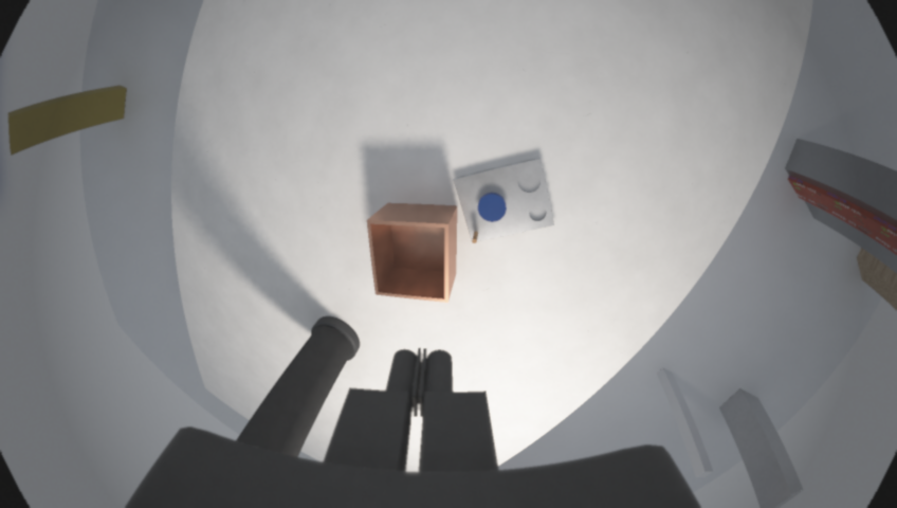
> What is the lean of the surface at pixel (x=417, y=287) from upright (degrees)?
0
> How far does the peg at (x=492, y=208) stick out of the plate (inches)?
0.4
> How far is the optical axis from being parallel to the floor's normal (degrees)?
27
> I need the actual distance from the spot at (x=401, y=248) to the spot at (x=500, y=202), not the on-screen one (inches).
5.7
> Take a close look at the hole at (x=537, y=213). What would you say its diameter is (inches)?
0.8
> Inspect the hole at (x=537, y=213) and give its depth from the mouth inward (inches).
0.2
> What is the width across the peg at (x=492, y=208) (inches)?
1.3
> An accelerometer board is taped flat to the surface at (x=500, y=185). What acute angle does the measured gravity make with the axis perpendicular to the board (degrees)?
0
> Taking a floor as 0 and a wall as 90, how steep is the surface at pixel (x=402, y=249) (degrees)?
0
